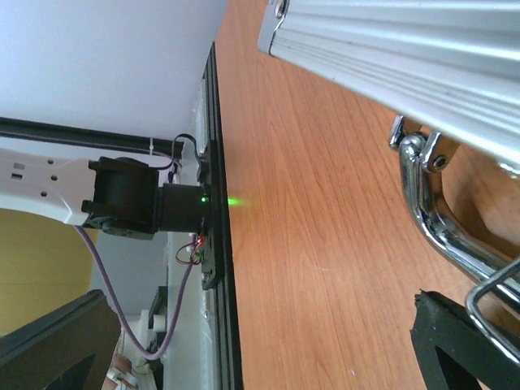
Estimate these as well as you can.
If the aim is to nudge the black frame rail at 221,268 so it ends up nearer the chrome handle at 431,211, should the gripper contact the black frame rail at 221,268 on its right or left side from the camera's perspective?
Left
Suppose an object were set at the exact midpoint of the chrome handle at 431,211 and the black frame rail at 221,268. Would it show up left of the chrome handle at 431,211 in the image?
Yes
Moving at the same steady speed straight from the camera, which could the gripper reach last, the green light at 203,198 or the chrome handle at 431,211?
The green light
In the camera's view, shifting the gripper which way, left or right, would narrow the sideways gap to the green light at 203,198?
Left
